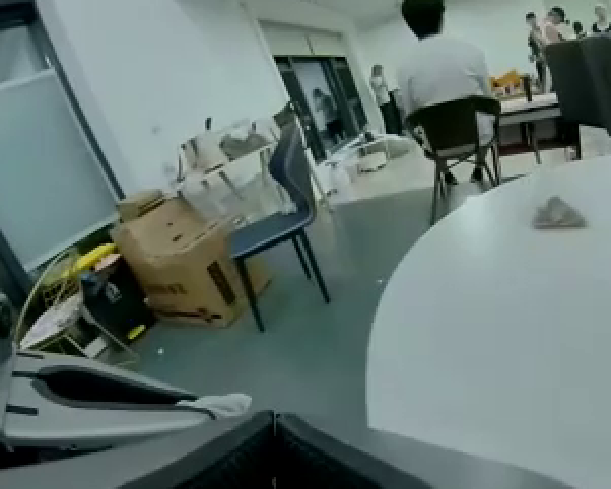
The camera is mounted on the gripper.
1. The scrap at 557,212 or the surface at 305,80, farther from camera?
It would be the surface at 305,80.
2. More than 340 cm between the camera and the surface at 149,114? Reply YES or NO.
NO
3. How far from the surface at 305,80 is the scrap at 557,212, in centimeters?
Best guess: 528.2 cm.
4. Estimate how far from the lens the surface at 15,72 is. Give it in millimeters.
1500 mm or so.
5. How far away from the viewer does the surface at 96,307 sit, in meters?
About 1.597 m from the camera.
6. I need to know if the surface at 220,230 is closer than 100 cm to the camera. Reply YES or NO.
NO
